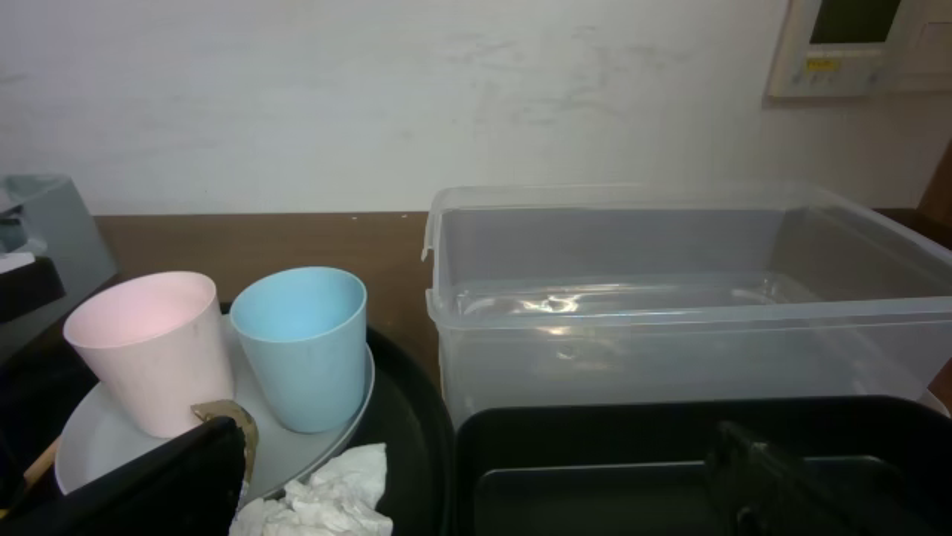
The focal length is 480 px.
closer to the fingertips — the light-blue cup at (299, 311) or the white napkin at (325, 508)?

The white napkin

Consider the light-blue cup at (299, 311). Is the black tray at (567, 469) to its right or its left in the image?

Right

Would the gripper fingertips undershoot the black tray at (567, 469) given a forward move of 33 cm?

Nope

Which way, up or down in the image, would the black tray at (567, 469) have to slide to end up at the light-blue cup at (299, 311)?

Up

